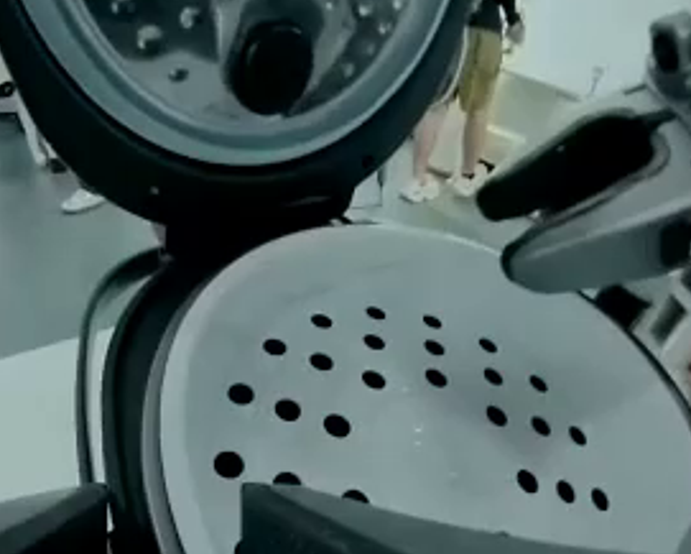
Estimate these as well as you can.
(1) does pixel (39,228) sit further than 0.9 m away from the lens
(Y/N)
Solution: Y
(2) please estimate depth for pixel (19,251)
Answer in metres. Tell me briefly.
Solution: Pixel (19,251) appears at a camera distance of 1.20 m.
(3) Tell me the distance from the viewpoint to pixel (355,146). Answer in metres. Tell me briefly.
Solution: The camera's distance to pixel (355,146) comes out to 0.23 m.
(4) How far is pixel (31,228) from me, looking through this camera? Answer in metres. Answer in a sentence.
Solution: Seen from the camera, pixel (31,228) lies at a depth of 1.33 m.
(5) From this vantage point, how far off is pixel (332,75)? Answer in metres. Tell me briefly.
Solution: The distance from the camera to pixel (332,75) is 0.20 m.
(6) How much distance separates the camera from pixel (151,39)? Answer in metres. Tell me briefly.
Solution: The camera is separated from pixel (151,39) by 0.12 m.
